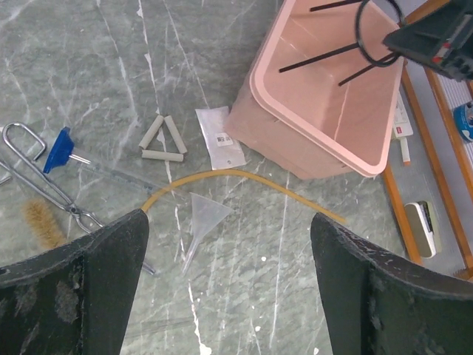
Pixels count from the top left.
[request] The arm must reach the small white packet seen at 219,137, starting from the brown brush seen at 40,222; which direction across the image is that, left or right?
a. left b. right
[reply] b
[request] If the brown brush seen at 40,222 were nudged slightly rightward in the image, would it get farther sideways from the white triangle seen at 162,155?
a. no b. yes
[reply] a
[request] If the gripper moved left, as seen from its wrist camera, would that carry it toward the white triangle seen at 162,155?
a. no b. yes
[reply] b
